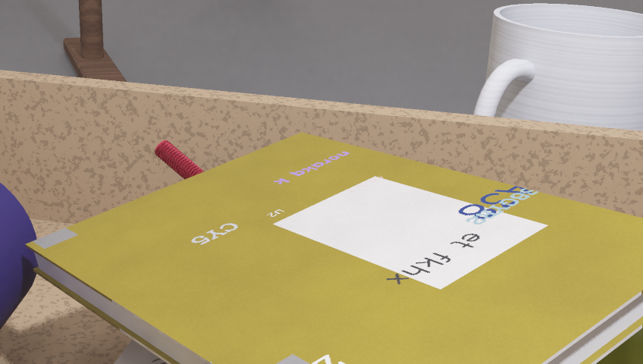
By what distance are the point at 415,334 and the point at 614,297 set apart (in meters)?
0.049

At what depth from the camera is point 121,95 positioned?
424 millimetres

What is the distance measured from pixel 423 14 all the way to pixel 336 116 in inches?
27.60

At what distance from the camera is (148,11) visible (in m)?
1.014

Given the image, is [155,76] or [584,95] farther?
[155,76]

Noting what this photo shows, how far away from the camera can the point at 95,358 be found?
1.110 ft

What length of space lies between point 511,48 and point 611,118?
0.058 meters

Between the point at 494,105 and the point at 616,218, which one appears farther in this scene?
the point at 494,105

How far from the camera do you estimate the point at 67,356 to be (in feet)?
1.112

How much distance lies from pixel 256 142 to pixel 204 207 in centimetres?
11.4

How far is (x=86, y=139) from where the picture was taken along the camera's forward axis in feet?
1.428

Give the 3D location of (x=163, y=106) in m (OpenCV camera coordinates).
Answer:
(-0.074, -0.035, 0.422)

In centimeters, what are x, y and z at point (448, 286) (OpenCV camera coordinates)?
(3.3, 2.7, 23.4)

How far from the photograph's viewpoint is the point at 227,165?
346mm

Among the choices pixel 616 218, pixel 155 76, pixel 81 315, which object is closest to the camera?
pixel 616 218

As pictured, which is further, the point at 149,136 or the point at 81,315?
the point at 149,136

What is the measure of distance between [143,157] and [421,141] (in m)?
0.133

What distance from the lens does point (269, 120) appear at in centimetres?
41.5

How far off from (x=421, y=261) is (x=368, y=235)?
25 millimetres

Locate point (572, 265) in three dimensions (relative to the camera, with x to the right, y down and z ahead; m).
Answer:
(0.065, 0.022, 0.235)

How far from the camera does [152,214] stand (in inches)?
12.25

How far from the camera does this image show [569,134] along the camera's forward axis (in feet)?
1.285

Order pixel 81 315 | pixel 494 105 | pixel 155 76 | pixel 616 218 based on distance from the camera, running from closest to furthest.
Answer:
pixel 616 218 < pixel 81 315 < pixel 494 105 < pixel 155 76
